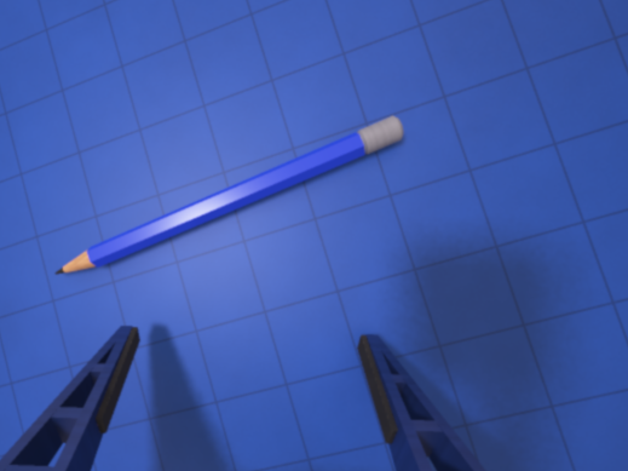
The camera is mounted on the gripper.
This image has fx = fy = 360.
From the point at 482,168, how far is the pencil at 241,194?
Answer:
approximately 3.2in
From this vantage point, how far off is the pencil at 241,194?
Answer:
approximately 4.9in
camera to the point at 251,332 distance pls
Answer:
approximately 5.1in
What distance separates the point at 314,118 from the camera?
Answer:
approximately 5.4in
